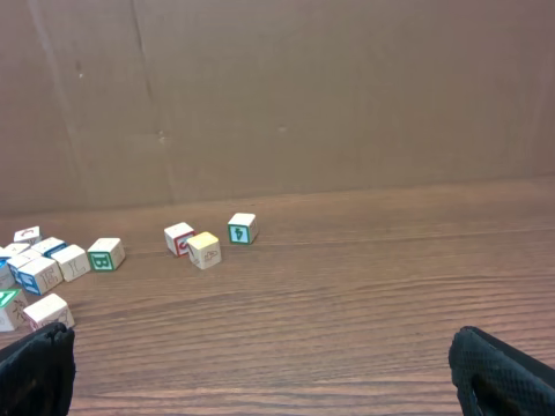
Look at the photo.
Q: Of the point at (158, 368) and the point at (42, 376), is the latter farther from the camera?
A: no
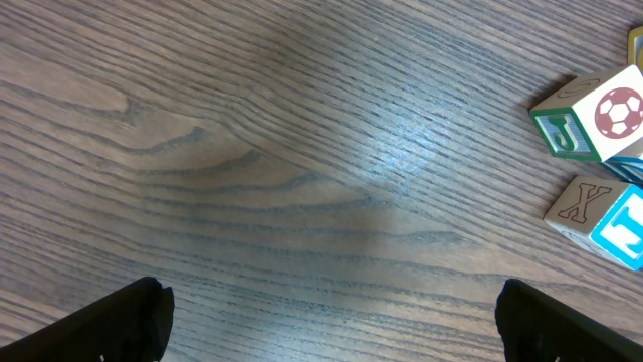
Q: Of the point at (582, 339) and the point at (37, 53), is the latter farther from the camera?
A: yes
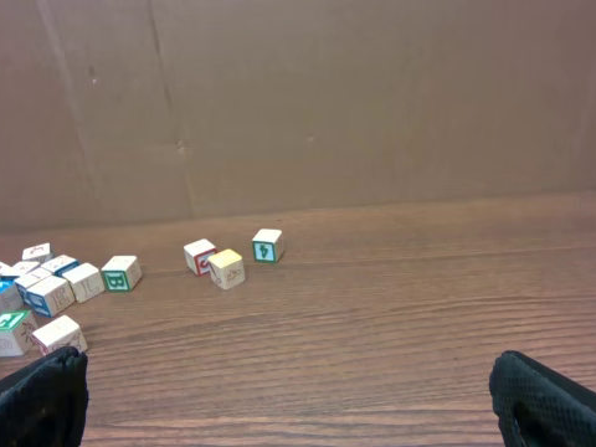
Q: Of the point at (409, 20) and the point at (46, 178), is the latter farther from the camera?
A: yes
